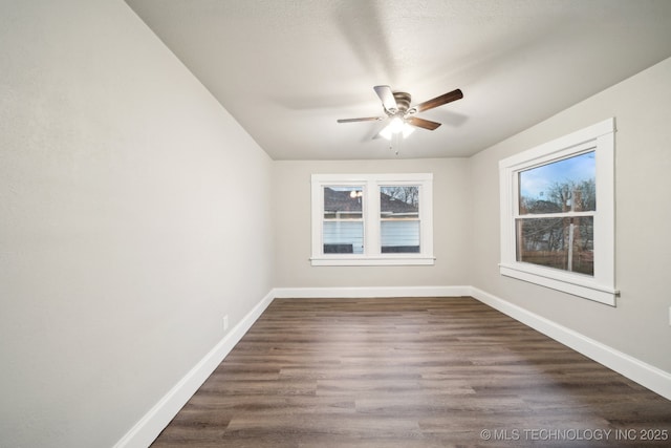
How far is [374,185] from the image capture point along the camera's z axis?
4285mm

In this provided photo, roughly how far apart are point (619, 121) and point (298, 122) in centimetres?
277

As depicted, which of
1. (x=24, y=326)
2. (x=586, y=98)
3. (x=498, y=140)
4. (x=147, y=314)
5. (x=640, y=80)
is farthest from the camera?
(x=498, y=140)

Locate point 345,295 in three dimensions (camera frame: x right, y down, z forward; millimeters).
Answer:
(167, 1196, 4258)

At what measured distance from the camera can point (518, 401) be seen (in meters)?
1.73

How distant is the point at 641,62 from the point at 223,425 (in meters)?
3.67

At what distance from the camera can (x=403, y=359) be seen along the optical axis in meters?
2.29

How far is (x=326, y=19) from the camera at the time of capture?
4.52 ft

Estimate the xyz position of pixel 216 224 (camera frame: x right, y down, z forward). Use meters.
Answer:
(-1.04, 0.00, 2.23)

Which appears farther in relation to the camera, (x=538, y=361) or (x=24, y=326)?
(x=538, y=361)

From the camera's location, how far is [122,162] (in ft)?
4.10

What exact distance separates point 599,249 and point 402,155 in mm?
2578

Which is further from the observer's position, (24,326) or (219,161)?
(219,161)

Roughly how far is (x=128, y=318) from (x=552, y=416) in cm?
254

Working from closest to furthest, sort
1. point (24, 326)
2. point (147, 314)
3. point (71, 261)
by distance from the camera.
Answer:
1. point (24, 326)
2. point (71, 261)
3. point (147, 314)

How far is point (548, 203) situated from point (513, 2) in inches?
92.9

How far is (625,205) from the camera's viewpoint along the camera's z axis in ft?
6.67

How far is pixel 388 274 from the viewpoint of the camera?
169 inches

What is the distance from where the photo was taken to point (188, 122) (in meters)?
1.81

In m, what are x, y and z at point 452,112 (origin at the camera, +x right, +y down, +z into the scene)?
(1.16, -1.10, 2.52)

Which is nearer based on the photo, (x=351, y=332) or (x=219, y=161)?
(x=219, y=161)

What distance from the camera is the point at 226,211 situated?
2.45 m

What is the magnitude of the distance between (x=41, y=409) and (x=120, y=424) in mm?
450
